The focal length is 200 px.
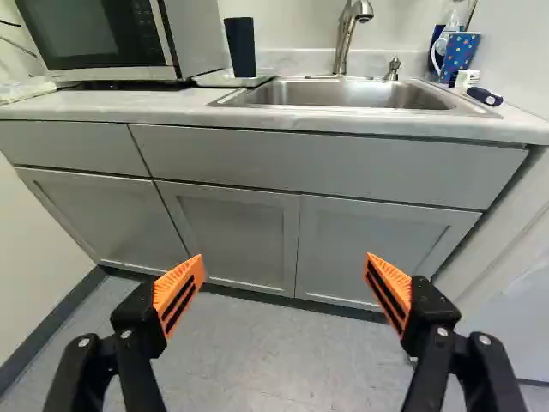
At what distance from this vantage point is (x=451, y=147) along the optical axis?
41.4cm

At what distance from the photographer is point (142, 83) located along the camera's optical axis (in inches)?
28.67

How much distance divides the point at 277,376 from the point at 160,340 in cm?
85.2

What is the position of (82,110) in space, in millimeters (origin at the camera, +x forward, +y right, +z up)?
(518, -514, 269)

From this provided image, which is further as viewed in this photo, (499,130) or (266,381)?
(266,381)

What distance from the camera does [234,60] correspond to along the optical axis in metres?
0.64

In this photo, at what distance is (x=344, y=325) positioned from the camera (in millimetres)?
915

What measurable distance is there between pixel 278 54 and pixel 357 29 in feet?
1.04

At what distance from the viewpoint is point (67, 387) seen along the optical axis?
8.1cm

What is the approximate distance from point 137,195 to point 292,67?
0.79 m

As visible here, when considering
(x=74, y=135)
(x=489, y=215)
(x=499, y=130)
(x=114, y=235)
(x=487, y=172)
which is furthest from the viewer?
(x=114, y=235)

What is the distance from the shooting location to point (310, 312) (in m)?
0.96

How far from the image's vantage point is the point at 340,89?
77.4cm

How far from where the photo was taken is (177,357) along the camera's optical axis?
81.7 centimetres

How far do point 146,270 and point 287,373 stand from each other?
805mm

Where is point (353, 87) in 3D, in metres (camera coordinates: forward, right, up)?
(0.760, 0.267, 0.473)

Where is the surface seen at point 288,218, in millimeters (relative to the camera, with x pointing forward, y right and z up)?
(623, 20, -13)

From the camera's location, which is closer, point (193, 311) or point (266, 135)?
point (266, 135)

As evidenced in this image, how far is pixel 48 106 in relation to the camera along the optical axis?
55.0cm

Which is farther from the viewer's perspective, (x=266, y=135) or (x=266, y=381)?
(x=266, y=381)

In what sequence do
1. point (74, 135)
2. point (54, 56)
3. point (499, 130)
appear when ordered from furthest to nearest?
1. point (54, 56)
2. point (74, 135)
3. point (499, 130)

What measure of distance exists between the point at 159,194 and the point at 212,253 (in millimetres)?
303

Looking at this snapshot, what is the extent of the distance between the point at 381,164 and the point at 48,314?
143.3cm
